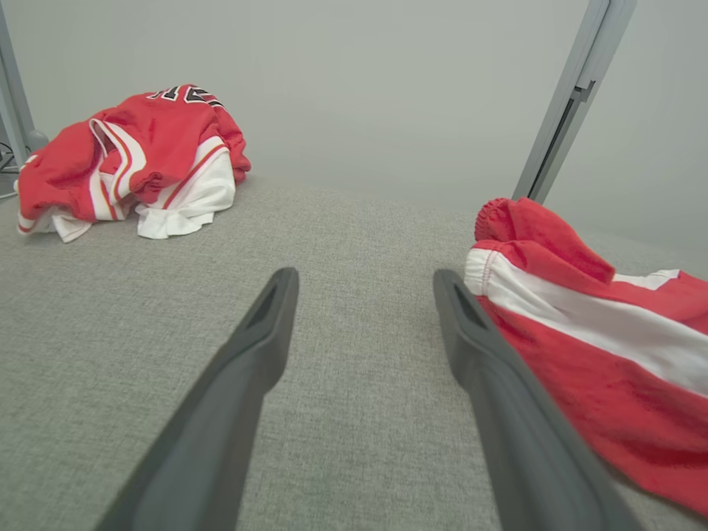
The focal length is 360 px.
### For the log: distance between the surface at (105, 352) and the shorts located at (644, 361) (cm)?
About 25 centimetres.

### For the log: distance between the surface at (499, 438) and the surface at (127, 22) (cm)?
About 79 centimetres.

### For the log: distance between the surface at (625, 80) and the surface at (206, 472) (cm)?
About 75 centimetres.

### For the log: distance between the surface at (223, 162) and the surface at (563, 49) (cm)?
About 55 centimetres.

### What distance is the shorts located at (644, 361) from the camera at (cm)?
About 14 centimetres.

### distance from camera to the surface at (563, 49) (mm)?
About 531 millimetres.

